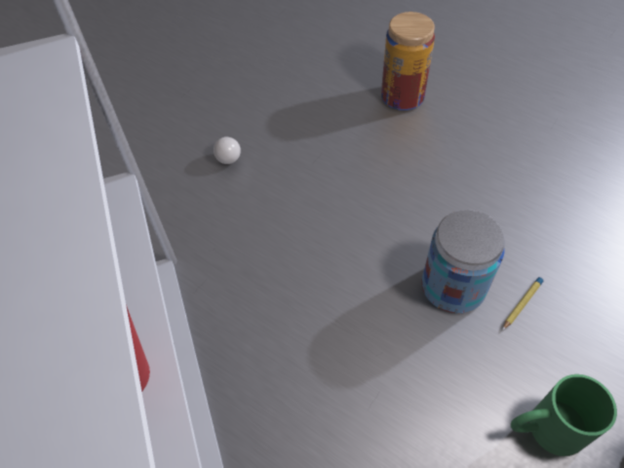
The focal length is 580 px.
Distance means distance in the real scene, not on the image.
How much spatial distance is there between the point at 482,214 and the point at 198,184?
0.444m

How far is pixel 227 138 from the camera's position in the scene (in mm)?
917

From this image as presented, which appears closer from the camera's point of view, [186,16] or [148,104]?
[148,104]

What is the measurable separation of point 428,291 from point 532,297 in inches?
5.76

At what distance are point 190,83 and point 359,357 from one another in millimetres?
604

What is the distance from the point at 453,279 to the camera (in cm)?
70.7

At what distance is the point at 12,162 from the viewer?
1.412ft

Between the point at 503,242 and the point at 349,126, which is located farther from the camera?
the point at 349,126

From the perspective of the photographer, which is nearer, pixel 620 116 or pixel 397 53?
pixel 397 53

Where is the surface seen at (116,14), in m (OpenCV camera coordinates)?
(-0.400, -0.450, 1.185)

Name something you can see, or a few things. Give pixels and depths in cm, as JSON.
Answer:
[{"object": "pencil", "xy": [523, 302], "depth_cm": 77.5}, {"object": "jar", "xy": [407, 60], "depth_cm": 90.8}, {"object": "ball", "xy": [226, 150], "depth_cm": 91.0}]

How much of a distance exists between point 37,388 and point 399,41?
0.738 m

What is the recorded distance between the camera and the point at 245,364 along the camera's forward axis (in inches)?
29.39

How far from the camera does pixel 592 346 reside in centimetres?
74.6

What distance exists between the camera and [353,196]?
897mm

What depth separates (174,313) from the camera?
778 millimetres

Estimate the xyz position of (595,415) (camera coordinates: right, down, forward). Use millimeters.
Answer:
(322, 207, 659)

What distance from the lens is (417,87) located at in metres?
0.956
